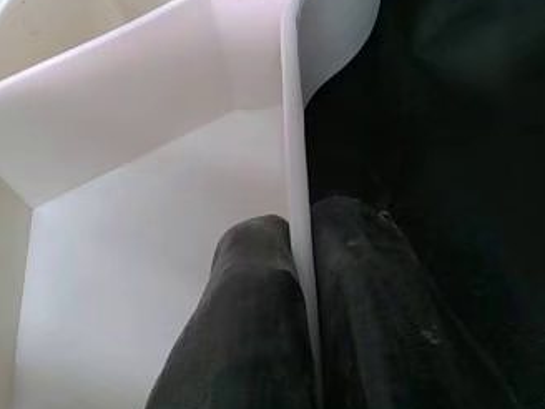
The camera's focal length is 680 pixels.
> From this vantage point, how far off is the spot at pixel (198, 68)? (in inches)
roughly 5 inches
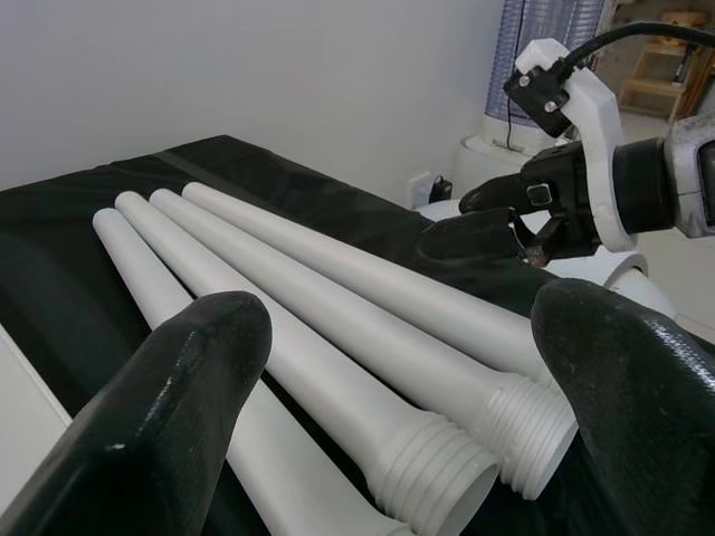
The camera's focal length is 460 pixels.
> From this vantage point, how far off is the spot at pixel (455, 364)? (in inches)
roughly 9 inches
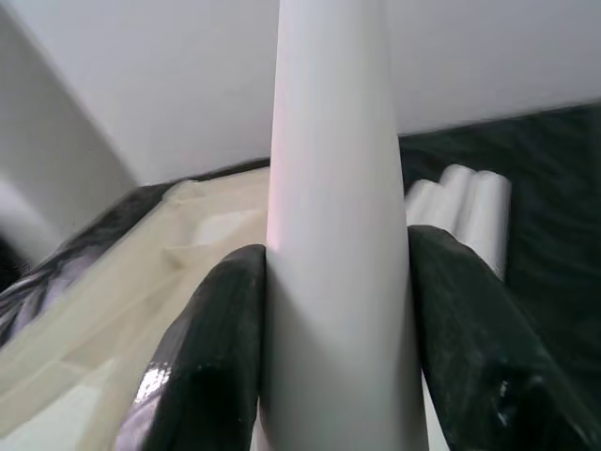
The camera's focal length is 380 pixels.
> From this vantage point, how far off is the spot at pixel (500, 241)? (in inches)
roughly 10 inches
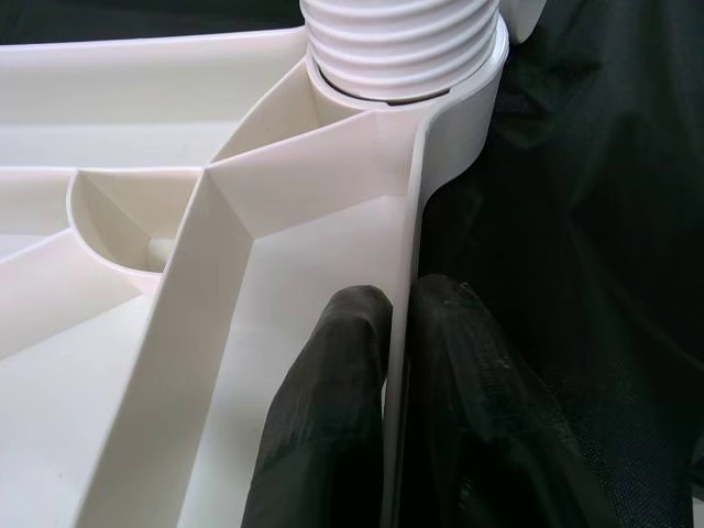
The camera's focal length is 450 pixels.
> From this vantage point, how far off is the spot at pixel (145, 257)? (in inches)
roughly 6 inches
